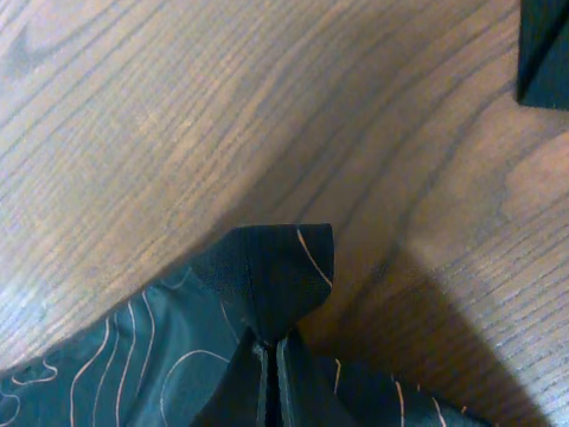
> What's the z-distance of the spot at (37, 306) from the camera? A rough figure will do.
About 24 cm
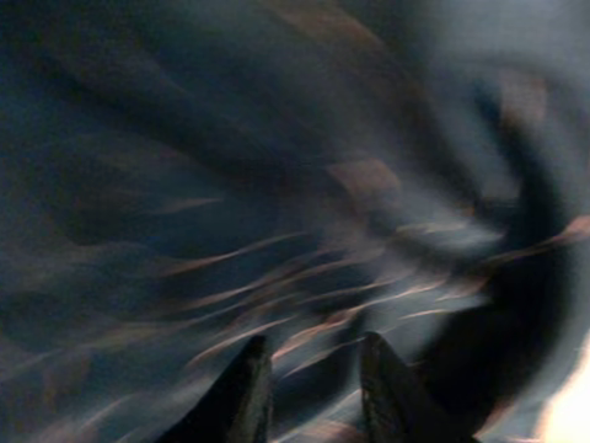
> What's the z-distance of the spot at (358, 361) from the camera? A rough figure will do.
About 12 cm
